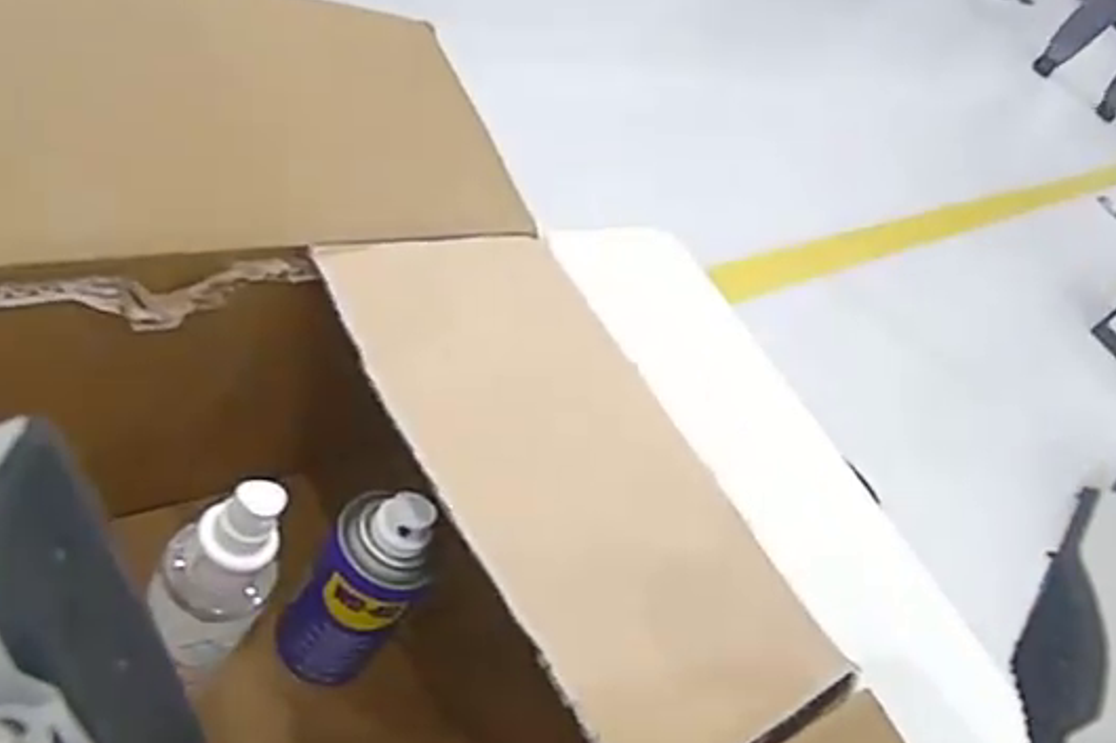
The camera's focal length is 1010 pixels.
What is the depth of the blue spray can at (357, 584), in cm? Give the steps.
True size ≈ 4.0 cm
Edges: (316, 562), (407, 612)
Size in the image = √((407 - 316)² + (612 - 562)²) = 104 px
Distance from the camera = focal length · true size / size in the image = 1010 · 4.0 / 104 = 38.8 cm
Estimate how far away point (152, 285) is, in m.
0.335
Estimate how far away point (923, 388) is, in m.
2.242
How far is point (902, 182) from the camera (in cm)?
291.5
